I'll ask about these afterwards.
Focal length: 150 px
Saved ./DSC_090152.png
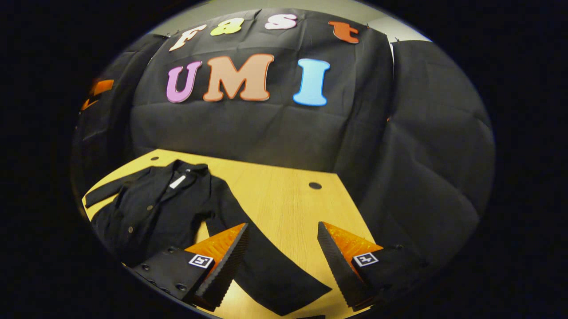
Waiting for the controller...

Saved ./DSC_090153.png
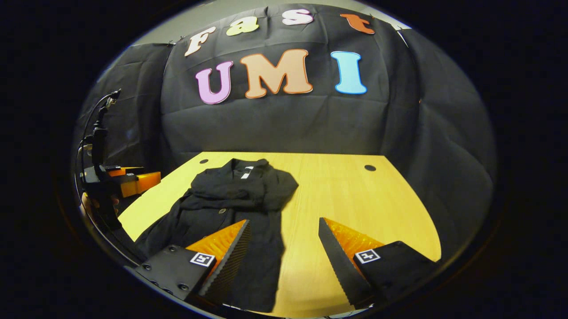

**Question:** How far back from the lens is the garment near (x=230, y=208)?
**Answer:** 15.0 inches

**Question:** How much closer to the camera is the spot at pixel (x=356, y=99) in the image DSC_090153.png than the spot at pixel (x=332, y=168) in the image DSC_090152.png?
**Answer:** 8.1 inches

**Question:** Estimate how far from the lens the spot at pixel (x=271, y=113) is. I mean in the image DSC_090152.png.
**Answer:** 26.4 inches

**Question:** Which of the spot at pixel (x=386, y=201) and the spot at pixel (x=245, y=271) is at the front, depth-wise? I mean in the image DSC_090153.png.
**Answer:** the spot at pixel (x=245, y=271)

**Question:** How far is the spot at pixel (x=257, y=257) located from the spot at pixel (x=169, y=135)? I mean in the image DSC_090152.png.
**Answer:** 36.8 inches

